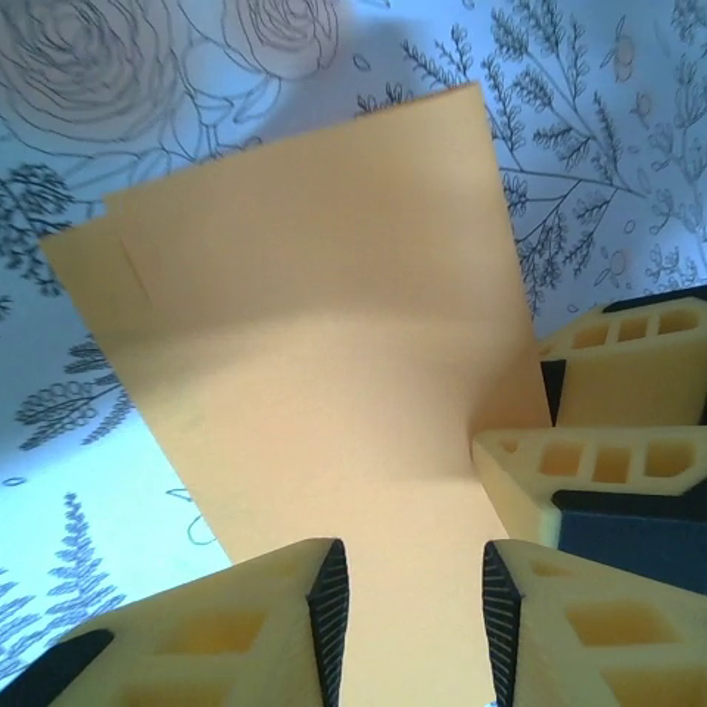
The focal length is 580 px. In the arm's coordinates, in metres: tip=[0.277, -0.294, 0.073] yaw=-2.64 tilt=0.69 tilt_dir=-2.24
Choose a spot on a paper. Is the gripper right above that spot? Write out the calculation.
Paper: pixel (329, 324)
Where the gripper would land: (274, 461)
Gap right in the picture ≈ 0.014 m
Gap up in the picture ≈ 0.032 m
Picture right, in the arm's axes = (cos(yaw), sin(yaw)) = (cos(-2.64), sin(-2.64)) = (-0.877, -0.481)
Picture up, in the arm's axes = (-sin(yaw), cos(yaw)) = (0.481, -0.877)
Move = gap right × picture right + gap up × picture up = 0.014 × (-0.877, -0.481) + 0.032 × (0.481, -0.877) = (0.003, -0.035) m
New position = tip + move = (0.277, -0.294) + (0.003, -0.035) = (0.280, -0.329) m
Length of the move = √(0.003² + (-0.035)²) = 0.035 m
Lined up (within 0.02 m)? 0.035 ≥ 0.02, so no
